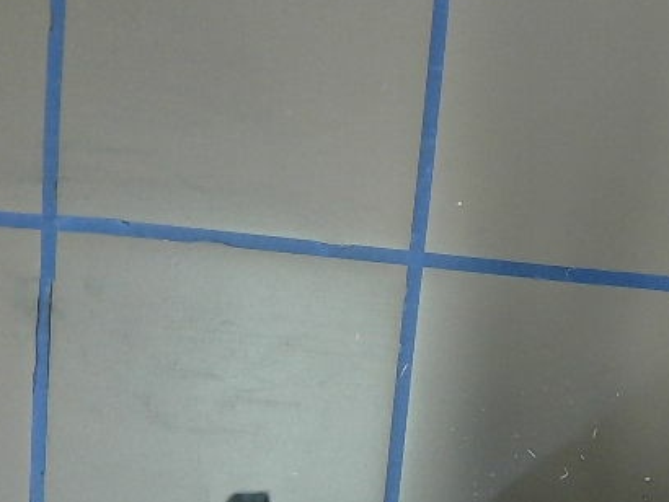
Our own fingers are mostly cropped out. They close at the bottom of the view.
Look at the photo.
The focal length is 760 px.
Query: how much to nudge the hand left or right for the blue tape grid at column 53, row 224
Result: About 27.4 cm to the left, I think.
Query: Given the gripper's current pointing direction, how far ahead of the fingertips is the blue tape grid at column 53, row 224?
Result: Around 34.1 cm to go.
Query: how far up or down should you move the gripper, in its own frame, to line up on the blue tape grid at column 53, row 224?
Result: Nudge it 2.8 cm up.
